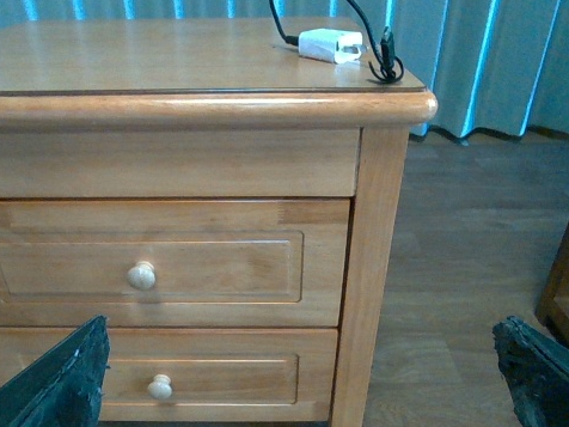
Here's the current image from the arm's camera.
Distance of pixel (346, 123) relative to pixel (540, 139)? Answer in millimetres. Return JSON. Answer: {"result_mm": 1523}
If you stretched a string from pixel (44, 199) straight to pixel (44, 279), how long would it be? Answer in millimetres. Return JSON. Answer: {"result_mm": 86}
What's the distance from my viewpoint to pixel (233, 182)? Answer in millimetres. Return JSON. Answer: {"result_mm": 385}
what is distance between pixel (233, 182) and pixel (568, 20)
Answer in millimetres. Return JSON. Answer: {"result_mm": 1468}
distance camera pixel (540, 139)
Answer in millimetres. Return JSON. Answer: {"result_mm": 1635}
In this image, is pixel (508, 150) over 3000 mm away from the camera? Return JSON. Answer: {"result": false}
